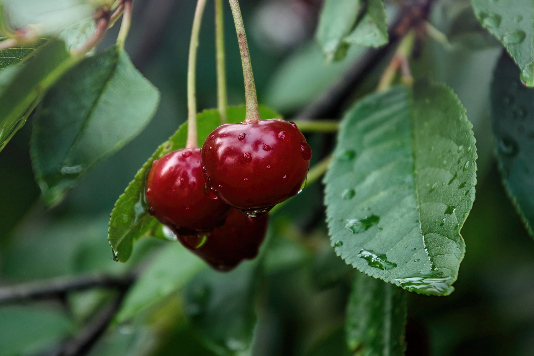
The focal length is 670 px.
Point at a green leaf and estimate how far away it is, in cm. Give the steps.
Location: (402, 187)
Edge pixels: (398, 285), (409, 88)
Span in the image = √((409 − 398)² + (285 − 88)²) = 197 px
Actual span ≈ 4.2 cm
Distance from the camera = focal length × actual span / span in the image = 670 × 4.2 / 197 = 14.3 cm
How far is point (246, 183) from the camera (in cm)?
12.4
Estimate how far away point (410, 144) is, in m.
0.157
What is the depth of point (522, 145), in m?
0.159
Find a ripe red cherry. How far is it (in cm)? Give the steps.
Location: (256, 163)
Edge pixels: (203, 172), (310, 154)
Span in the image = √((310 − 203)² + (172 − 154)²) = 109 px
Actual span ≈ 2.0 cm
Distance from the camera = focal length × actual span / span in the image = 670 × 2.0 / 109 = 12.3 cm
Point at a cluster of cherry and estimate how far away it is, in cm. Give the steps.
Location: (229, 187)
Edge pixels: (171, 227), (301, 135)
Span in the image = √((301 − 171)² + (227 − 135)²) = 159 px
Actual span ≈ 3.1 cm
Distance from the camera = focal length × actual span / span in the image = 670 × 3.1 / 159 = 13.1 cm
